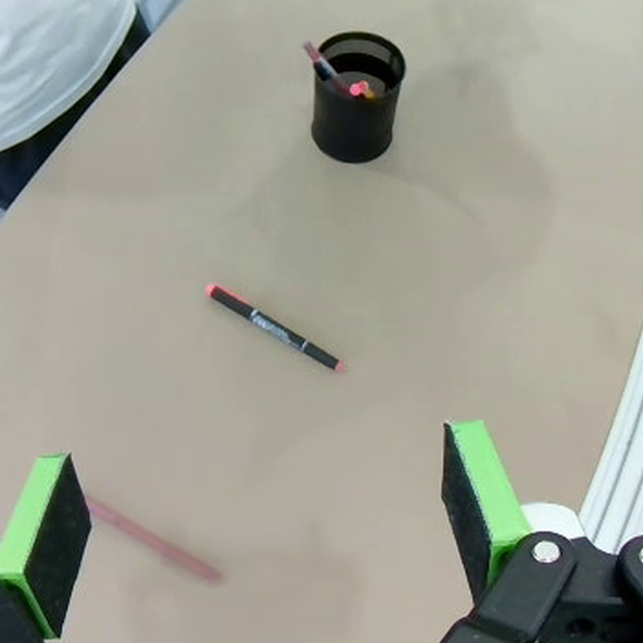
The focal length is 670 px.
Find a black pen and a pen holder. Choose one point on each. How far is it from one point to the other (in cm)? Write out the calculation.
Black pen: pixel (235, 303), depth ≈ 57.9 cm
Pen holder: pixel (352, 127), depth ≈ 59.6 cm
Difference in the image plane ≈ 19.2 cm
Depth difference = 59.6 - 57.9 = 1.7 cm
Distance = √(difference in the image plane² + depth difference²) = √(19.2² + 1.7²) = 19.3 cm
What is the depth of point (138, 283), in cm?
60.3
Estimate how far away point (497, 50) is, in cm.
70.0
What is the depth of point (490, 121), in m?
0.659
